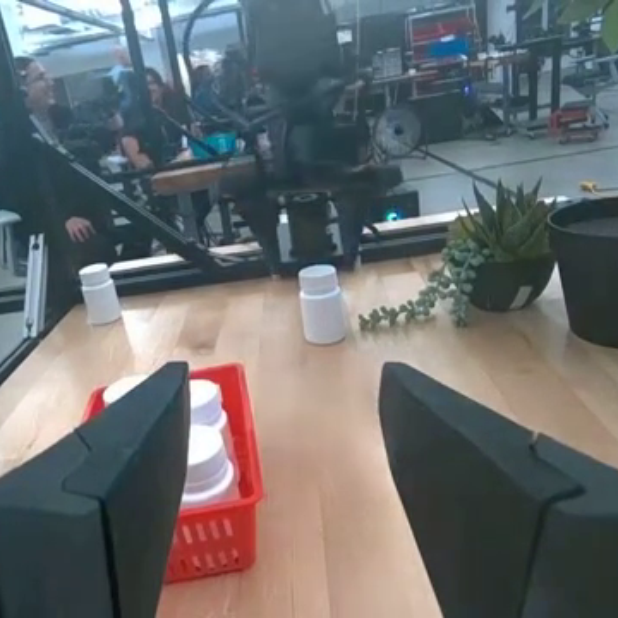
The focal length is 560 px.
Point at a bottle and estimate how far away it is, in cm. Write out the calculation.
Position in the image: (100, 290)
Endpoints: (93, 264), (106, 323)
Size in pixels = √((106 - 93)² + (323 - 264)²) = 60 px
True size ≈ 7.5 cm
Distance = focal length · true size / size in pixels = 560 · 7.5 / 60 = 70.0 cm
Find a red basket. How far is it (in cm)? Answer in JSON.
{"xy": [213, 548], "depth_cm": 29.3}
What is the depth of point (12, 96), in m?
0.684
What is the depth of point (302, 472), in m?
0.373
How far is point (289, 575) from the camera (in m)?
0.295
